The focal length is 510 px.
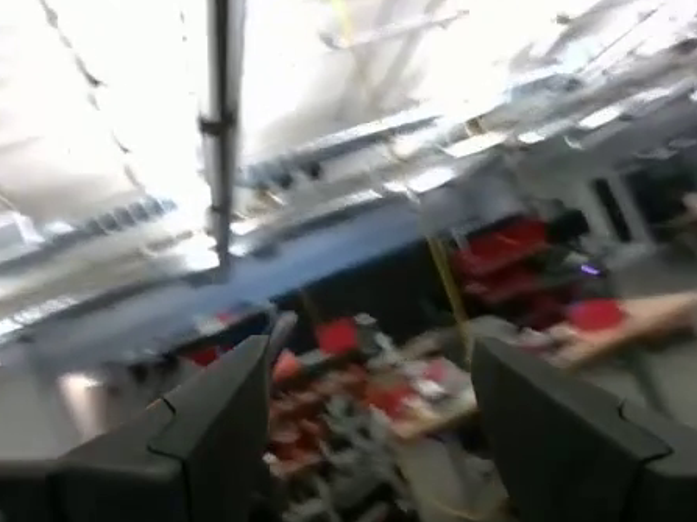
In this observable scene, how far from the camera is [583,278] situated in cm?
438.0

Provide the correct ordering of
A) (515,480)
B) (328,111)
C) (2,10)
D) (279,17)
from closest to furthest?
(515,480)
(2,10)
(279,17)
(328,111)

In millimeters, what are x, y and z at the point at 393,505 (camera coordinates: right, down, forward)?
(194, 1063, 2182)

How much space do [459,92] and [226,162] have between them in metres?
2.779

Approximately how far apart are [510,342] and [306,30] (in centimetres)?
219.1

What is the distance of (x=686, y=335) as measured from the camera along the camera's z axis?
411.5cm

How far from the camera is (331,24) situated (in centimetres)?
314.6

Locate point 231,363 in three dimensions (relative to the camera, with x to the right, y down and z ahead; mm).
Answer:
(-21, 18, 87)

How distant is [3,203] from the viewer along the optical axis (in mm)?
3490

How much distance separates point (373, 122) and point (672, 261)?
3.510 metres

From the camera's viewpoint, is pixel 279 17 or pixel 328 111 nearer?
pixel 279 17

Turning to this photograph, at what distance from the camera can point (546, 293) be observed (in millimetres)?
4633

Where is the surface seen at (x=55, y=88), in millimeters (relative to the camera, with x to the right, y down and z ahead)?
(-1602, -946, 2669)

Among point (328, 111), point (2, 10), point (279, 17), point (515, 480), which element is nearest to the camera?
point (515, 480)

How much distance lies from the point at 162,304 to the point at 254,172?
177.5 centimetres

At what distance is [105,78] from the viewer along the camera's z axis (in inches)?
108.64

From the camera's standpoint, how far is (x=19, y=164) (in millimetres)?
3162

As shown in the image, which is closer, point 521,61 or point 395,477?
point 395,477

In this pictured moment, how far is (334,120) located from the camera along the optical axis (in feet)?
14.415

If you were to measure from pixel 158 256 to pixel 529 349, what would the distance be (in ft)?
11.755

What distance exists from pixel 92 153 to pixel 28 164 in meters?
0.402

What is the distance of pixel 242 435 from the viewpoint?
0.261 feet

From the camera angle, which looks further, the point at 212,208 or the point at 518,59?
the point at 518,59
